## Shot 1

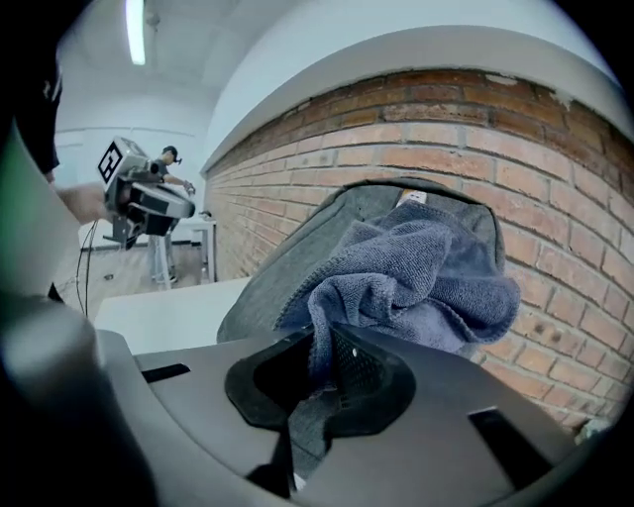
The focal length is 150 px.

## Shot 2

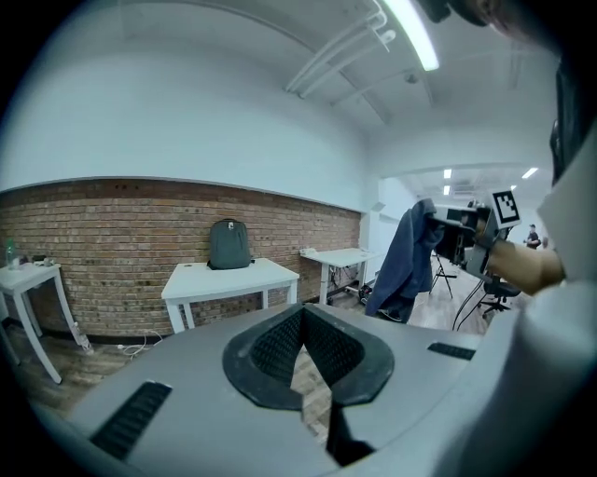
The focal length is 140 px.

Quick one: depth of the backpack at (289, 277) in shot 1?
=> 173 millimetres.
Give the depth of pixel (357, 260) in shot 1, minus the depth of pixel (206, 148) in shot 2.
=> -772 millimetres.
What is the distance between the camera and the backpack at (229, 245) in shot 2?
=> 973 millimetres.
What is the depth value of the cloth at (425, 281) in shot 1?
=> 103 millimetres.
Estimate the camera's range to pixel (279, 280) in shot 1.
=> 174 millimetres.
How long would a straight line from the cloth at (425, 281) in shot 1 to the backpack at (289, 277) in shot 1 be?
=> 140 millimetres.
